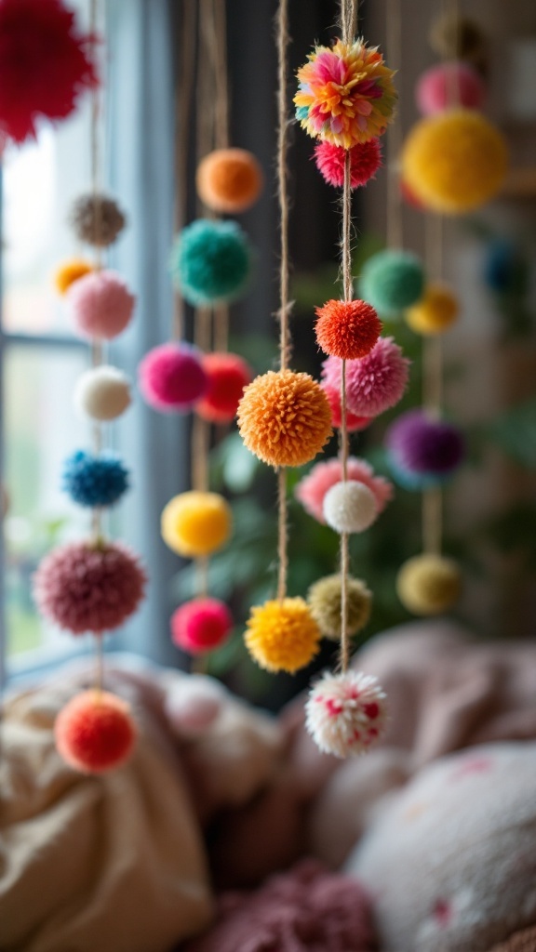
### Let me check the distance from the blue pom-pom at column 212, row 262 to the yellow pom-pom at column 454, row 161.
23.5cm or so.

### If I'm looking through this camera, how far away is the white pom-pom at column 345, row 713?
Roughly 62.6cm from the viewpoint.

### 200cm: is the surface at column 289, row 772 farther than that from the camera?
no

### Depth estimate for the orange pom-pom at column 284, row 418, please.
Depth: 60.8cm.

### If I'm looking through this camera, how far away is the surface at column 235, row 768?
It's 98.7cm away.

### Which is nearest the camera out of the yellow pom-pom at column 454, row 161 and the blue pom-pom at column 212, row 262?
The blue pom-pom is the nearer one.

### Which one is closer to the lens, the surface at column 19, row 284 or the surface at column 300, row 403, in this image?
Should be the surface at column 300, row 403.

